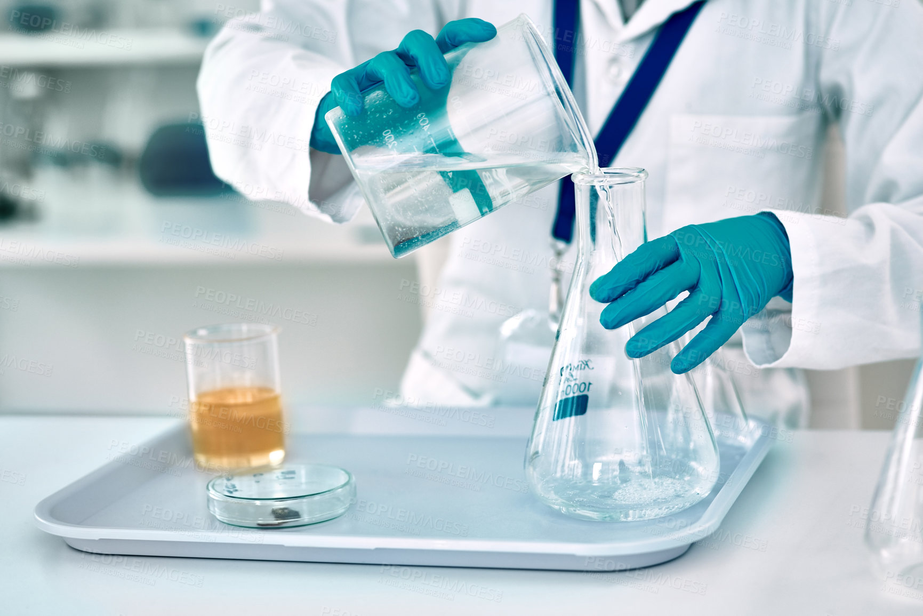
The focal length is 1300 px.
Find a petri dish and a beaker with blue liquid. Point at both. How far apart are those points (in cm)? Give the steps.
Petri dish: pixel (281, 495), depth ≈ 82.3 cm
Beaker with blue liquid: pixel (466, 138), depth ≈ 81.8 cm
Difference in the image plane ≈ 25.3 cm
Depth difference = 82.3 - 81.8 = 0.5 cm
Straight-line distance = √(difference in the image plane² + depth difference²) = √(25.3² + 0.5²) = 25.3 cm
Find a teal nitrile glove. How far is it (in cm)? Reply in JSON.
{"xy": [710, 282], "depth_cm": 86.8}
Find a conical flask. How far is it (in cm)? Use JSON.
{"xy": [611, 392], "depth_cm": 81.3}
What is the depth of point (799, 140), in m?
1.222
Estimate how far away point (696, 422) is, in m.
0.826
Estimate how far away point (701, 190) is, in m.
1.196
